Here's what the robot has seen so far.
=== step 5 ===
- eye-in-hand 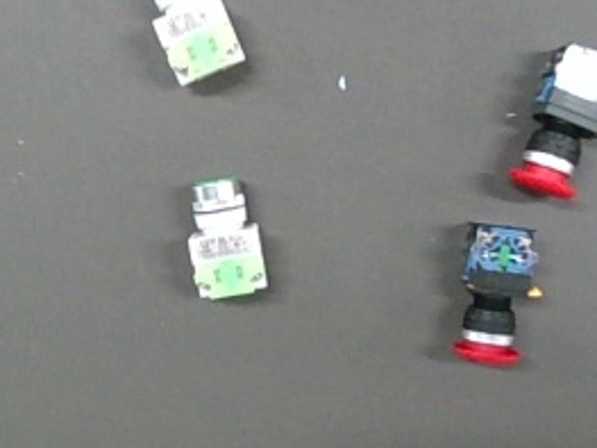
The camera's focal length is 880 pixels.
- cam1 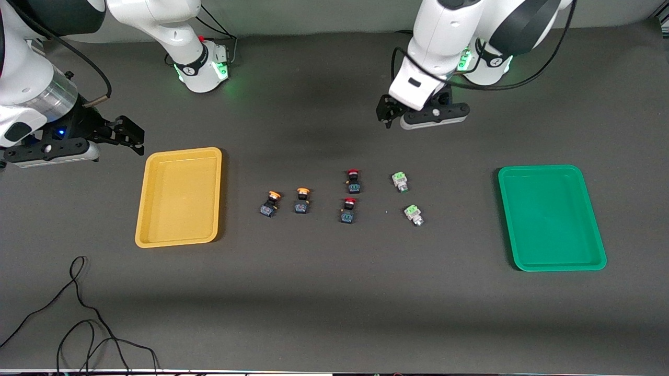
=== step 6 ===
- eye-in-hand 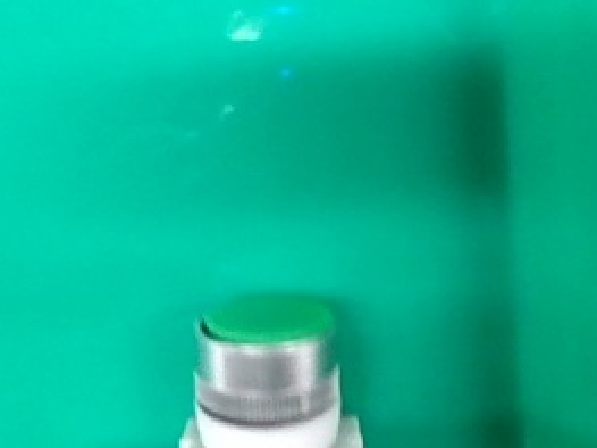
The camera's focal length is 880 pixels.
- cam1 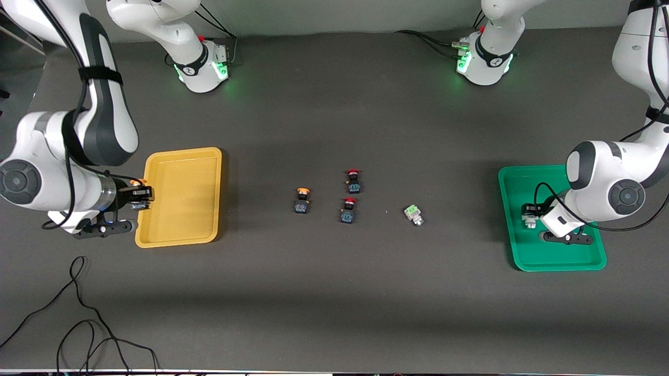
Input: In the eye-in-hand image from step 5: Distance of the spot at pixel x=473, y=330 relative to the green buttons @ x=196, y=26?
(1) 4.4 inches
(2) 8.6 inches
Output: (2)
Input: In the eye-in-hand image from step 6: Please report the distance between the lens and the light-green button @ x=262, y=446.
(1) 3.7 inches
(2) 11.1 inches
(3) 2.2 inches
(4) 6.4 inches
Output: (4)
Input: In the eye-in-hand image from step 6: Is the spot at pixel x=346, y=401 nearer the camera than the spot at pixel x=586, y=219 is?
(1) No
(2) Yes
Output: (1)
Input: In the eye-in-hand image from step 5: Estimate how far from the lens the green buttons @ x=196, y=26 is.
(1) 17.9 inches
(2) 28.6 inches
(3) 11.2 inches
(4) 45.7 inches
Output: (1)
